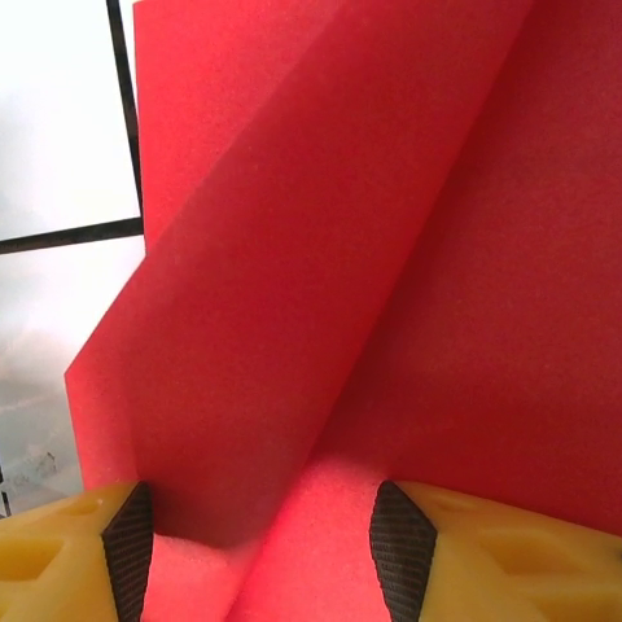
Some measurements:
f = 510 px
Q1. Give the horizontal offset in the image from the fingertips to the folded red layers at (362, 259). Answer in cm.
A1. right 1.4cm

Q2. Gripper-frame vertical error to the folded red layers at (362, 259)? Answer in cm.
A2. up 4.5cm

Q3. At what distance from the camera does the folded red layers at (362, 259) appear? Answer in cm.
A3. 7.8cm

